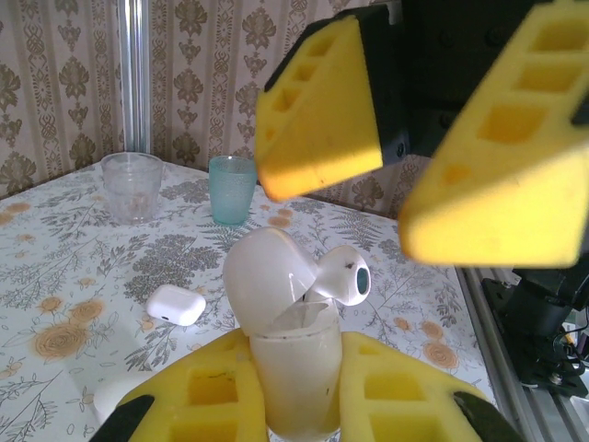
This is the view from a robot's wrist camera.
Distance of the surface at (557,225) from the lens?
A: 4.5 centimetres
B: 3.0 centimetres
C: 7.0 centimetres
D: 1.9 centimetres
C
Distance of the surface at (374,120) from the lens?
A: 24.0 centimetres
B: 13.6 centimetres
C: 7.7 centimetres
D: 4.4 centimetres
B
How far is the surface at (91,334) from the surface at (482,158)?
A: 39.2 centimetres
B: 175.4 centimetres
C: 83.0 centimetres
A
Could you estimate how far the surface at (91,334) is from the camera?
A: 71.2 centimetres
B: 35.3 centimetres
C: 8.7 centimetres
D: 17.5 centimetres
B
